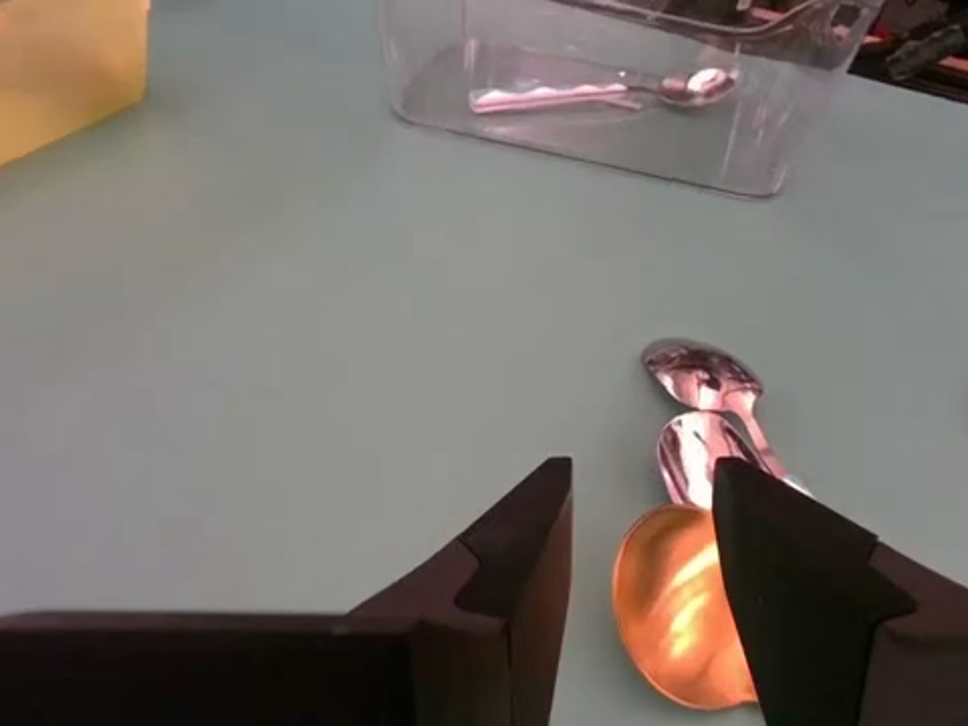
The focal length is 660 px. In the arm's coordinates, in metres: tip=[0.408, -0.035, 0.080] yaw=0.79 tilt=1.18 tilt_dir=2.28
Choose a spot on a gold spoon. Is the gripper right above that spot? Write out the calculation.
Gold spoon: pixel (676, 606)
Spot straight below the gripper: (566, 683)
Error right in the image ≈ 0.024 m
Error up in the image ≈ 0.011 m
Image right, in the arm's axes = (cos(yaw), sin(yaw)) = (cos(0.79), sin(0.79)) = (0.704, 0.710)
Image up, in the arm's axes = (-sin(yaw), cos(yaw)) = (-0.710, 0.704)
Move = error right × image right + error up × image up = 0.024 × (0.704, 0.710) + 0.011 × (-0.710, 0.704) = (0.009, 0.025) m
Goal = tip + move = (0.408, -0.035) + (0.009, 0.025) = (0.417, -0.010) m
Distance to move = √(0.009² + 0.025²) = 0.027 m
Lined up (within 0.02 m)? 0.027 ≥ 0.02, so no
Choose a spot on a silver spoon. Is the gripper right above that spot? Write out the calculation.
Silver spoon: pixel (595, 91)
Spot straight below the gripper: (566, 683)
Error right in the image ≈ 0.008 m
Error up in the image ≈ 0.313 m
Image right, in the arm's axes = (cos(yaw), sin(yaw)) = (cos(0.79), sin(0.79)) = (0.704, 0.710)
Image up, in the arm's axes = (-sin(yaw), cos(yaw)) = (-0.710, 0.704)
Move = error right × image right + error up × image up = 0.008 × (0.704, 0.710) + 0.313 × (-0.710, 0.704) = (-0.217, 0.226) m
Goal = tip + move = (0.408, -0.035) + (-0.217, 0.226) = (0.191, 0.191) m
Distance to move = √((-0.217)² + 0.226²) = 0.313 m
Lined up (within 0.02 m)? 0.313 ≥ 0.02, so no
